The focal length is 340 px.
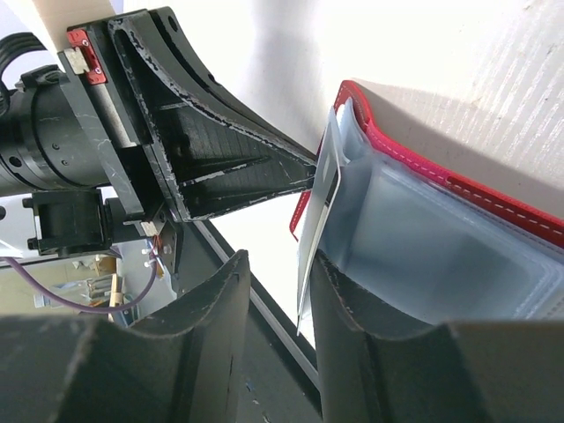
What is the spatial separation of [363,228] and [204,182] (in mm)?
85

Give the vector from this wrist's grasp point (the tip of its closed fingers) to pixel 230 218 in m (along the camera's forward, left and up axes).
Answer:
(0.165, 0.046, 0.015)

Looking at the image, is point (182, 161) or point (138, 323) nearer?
point (138, 323)

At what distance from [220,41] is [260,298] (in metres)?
0.22

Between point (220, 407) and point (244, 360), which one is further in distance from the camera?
point (244, 360)

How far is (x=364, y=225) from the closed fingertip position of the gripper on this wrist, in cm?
4.3

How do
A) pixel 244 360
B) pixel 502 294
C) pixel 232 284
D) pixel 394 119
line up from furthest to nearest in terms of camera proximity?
1. pixel 244 360
2. pixel 394 119
3. pixel 502 294
4. pixel 232 284

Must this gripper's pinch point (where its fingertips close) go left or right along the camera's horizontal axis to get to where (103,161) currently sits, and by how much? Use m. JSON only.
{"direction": "left", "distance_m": 0.079}

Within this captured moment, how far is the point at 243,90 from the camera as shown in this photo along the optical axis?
26.9cm

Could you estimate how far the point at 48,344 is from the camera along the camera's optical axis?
3.2 cm

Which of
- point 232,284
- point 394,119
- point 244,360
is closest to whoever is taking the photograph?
point 232,284

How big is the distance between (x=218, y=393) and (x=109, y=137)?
11.6 cm

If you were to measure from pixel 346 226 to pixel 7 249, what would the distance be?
0.38 m

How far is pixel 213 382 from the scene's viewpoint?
73 mm

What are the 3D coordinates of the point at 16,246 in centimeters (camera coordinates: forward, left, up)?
(36.3, 28.4, -3.2)

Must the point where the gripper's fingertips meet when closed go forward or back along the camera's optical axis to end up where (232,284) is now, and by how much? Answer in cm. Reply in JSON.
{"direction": "back", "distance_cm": 4.7}

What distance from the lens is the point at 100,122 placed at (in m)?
0.14

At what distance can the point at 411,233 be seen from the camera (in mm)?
144

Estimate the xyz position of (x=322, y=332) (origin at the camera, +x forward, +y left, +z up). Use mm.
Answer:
(107, -13, -36)

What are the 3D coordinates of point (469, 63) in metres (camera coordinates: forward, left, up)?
(0.130, -0.071, 0.058)

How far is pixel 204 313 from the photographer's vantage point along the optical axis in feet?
0.26

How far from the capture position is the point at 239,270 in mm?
117

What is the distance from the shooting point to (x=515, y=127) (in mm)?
120

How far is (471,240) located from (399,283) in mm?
37

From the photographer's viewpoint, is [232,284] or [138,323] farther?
[232,284]

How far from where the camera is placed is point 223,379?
85 mm

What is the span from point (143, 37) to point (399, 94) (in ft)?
0.37
